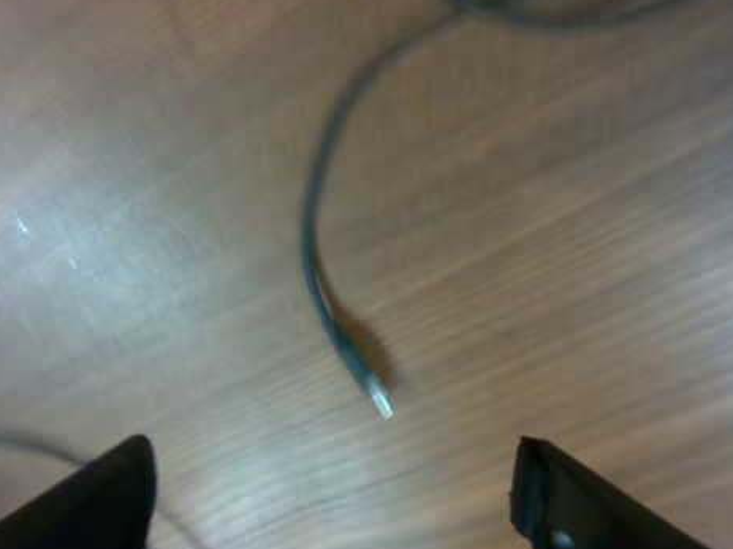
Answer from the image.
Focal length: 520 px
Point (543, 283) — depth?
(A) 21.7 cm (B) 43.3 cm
A
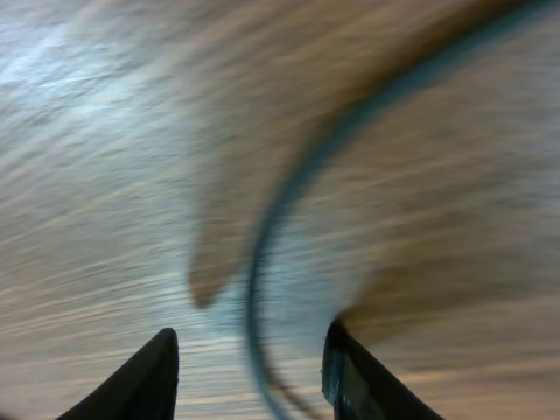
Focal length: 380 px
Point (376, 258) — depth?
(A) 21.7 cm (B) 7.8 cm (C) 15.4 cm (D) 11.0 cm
B
